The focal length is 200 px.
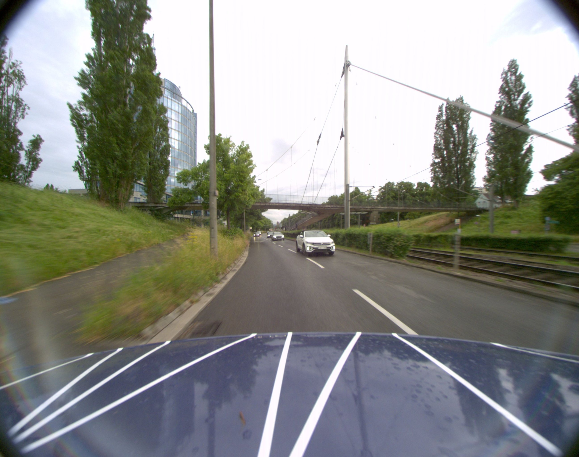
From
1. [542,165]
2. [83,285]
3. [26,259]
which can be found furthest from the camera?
[542,165]

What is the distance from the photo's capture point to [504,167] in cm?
3610

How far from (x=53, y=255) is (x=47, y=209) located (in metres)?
7.59

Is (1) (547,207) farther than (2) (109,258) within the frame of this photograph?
Yes

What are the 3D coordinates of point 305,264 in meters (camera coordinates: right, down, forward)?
(0.68, 1.61, 9.70)

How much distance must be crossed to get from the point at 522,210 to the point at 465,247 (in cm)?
2964

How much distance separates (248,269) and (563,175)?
4281cm

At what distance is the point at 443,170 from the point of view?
50888 millimetres

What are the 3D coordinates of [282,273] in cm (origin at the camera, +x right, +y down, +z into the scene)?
(-30, 161, 774)

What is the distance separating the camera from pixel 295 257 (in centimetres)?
1261

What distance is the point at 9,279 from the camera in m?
4.43

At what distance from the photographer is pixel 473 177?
45787 millimetres

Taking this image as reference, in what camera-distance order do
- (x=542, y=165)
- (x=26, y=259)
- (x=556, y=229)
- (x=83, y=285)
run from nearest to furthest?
(x=83, y=285), (x=26, y=259), (x=556, y=229), (x=542, y=165)

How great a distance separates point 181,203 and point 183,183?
242 cm

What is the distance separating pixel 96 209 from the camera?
47.9ft

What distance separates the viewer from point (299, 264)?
374 inches

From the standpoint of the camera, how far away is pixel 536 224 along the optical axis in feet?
98.4

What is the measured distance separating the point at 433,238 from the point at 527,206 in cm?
3861

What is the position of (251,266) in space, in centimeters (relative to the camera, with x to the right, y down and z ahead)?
(-184, 167, 949)

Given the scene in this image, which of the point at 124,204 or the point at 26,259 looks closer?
the point at 26,259

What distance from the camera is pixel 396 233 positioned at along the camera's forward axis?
33.8 feet

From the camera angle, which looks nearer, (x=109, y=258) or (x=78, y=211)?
(x=109, y=258)

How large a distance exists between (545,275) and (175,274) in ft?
37.8
